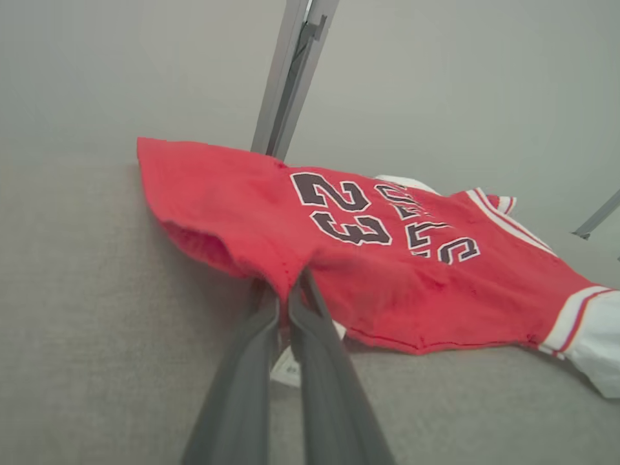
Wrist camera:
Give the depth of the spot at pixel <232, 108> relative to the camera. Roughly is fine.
54 cm, roughly.

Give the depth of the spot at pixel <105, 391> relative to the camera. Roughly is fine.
13 cm, roughly.

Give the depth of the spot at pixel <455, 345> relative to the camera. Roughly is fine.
21 cm, roughly.

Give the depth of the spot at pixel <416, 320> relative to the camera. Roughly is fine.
21 cm, roughly.

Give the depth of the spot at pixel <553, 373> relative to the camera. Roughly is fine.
22 cm, roughly.

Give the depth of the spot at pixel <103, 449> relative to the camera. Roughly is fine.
11 cm, roughly.

